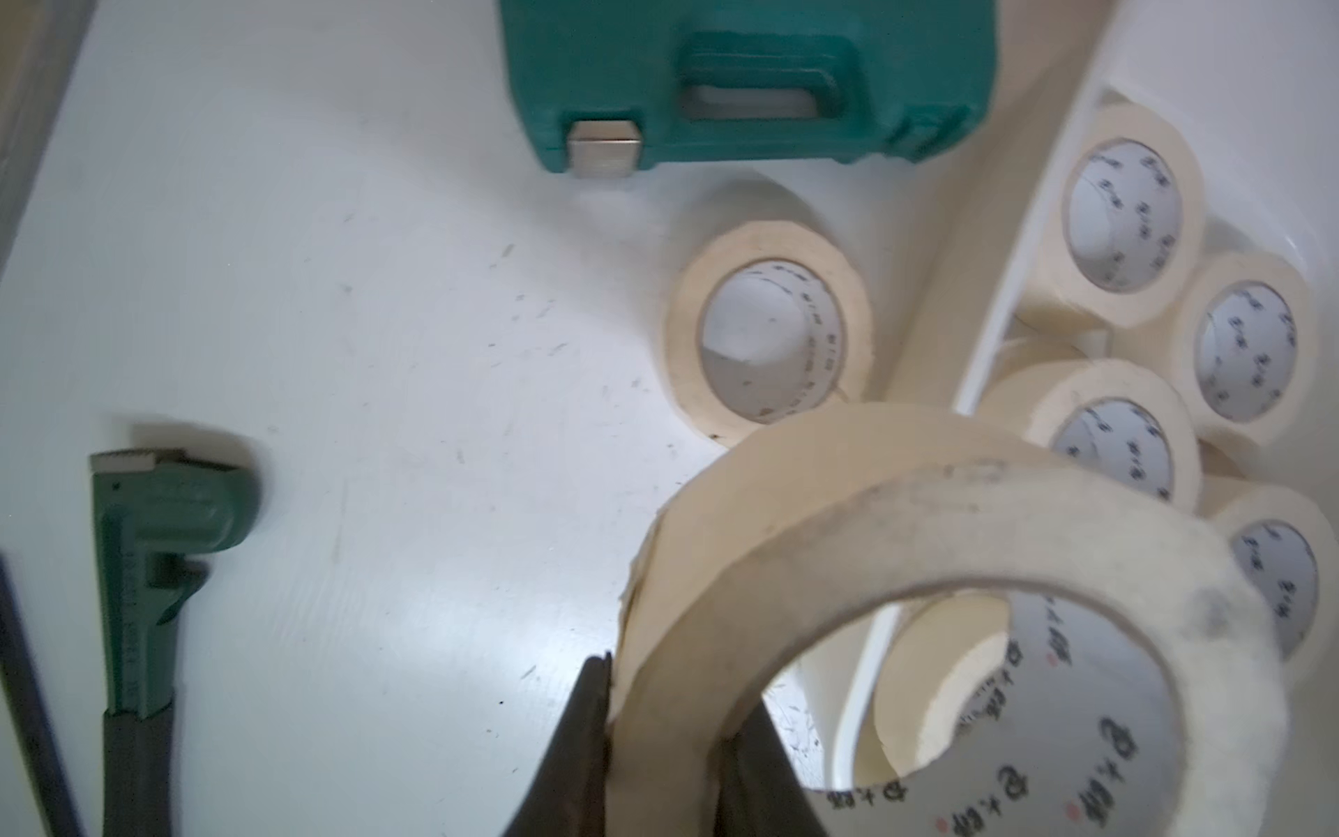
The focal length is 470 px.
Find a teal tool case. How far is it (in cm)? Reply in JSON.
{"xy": [890, 62], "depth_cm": 22.4}
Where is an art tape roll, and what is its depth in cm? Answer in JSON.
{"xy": [769, 323], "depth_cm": 27.7}
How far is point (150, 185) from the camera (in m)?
0.22
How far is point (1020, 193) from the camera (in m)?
0.21
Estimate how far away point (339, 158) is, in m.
0.23
